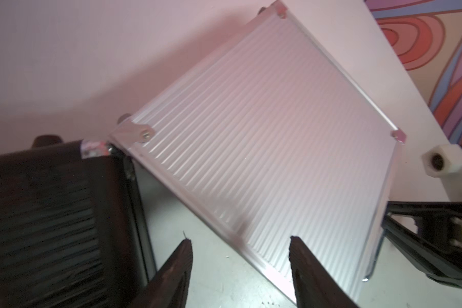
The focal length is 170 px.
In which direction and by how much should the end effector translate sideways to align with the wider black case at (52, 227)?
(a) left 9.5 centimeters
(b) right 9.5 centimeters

a

